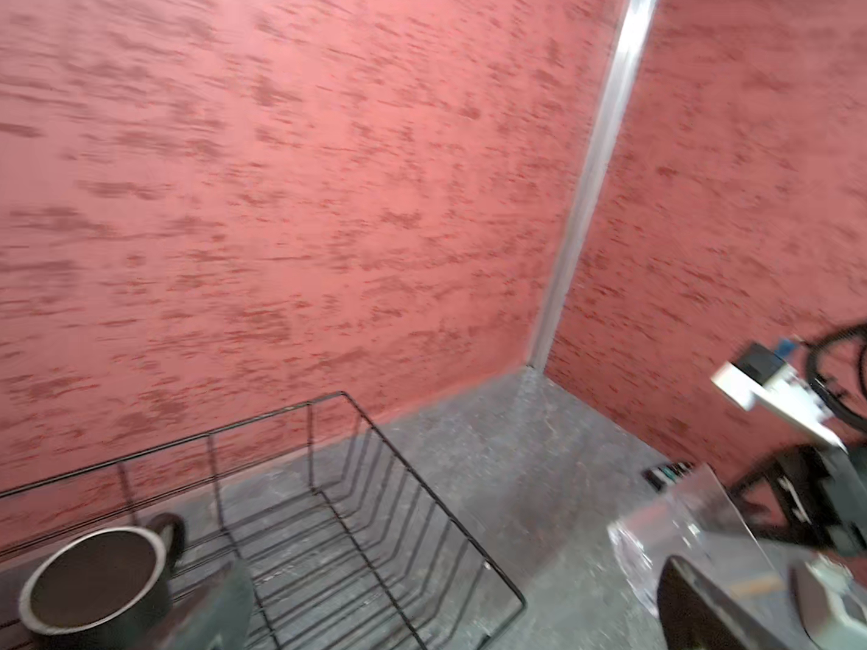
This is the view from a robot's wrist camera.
In a left-to-right scan of the image, is the black mug met before or after the midpoint? Return JSON.

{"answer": "before"}

Would a small rightward step of the gripper, as seen by the wrist camera, shrink its side-to-side gap to the black mug? Return JSON.

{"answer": "no"}

